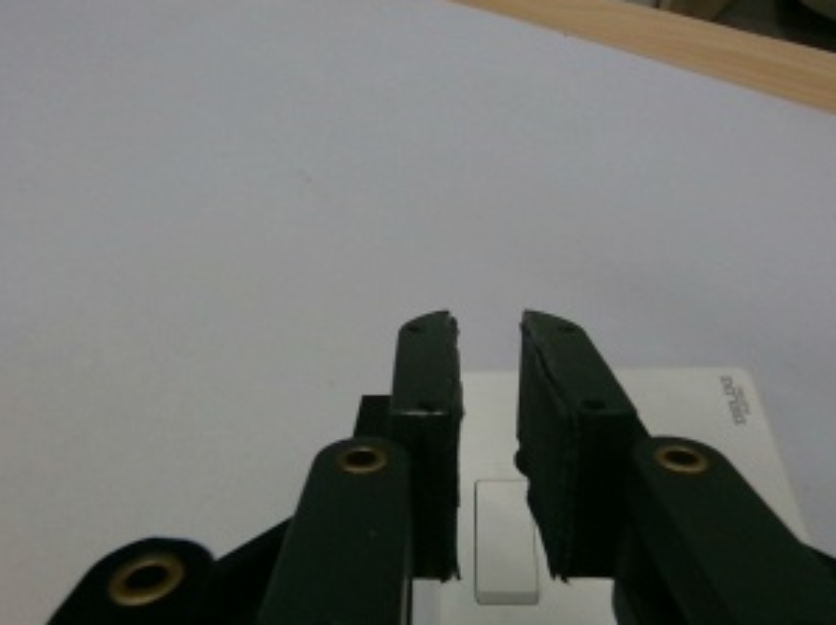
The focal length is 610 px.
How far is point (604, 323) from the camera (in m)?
0.21
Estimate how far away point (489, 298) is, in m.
0.22
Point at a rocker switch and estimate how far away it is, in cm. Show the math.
Pixel: (503, 539)
Endpoints: (506, 480), (506, 603)
Size in pixels = 603 - 480 = 123 px
True size ≈ 2.9 cm
Distance = focal length * true size / size in pixels = 610 * 2.9 / 123 = 14.4 cm
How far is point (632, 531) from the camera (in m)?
0.07
